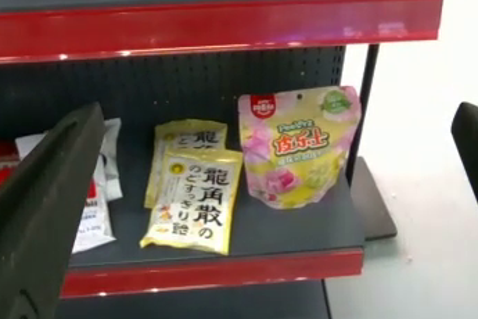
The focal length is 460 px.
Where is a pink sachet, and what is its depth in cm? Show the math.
Pixel: (298, 149)
Opposite edges: (245, 154), (351, 142)
Apparent size = √((351 - 245)² + (154 - 142)²) = 107 px
Physical size ≈ 16.4 cm
Distance = focal length · physical size / apparent size = 460 · 16.4 / 107 = 70.5 cm
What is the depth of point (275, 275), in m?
0.710
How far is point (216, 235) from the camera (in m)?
0.703
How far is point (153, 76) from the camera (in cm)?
84.0
